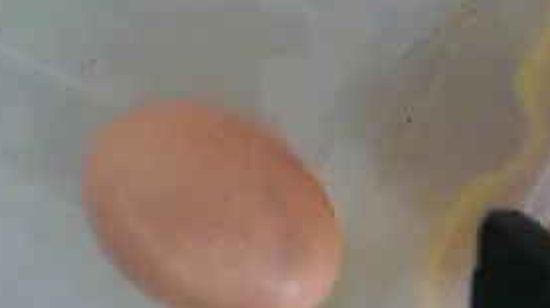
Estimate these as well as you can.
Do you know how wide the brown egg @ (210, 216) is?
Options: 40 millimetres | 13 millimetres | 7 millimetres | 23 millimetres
40 millimetres
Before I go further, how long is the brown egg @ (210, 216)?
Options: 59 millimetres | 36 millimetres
59 millimetres
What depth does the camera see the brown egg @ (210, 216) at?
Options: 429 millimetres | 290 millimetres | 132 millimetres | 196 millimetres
196 millimetres
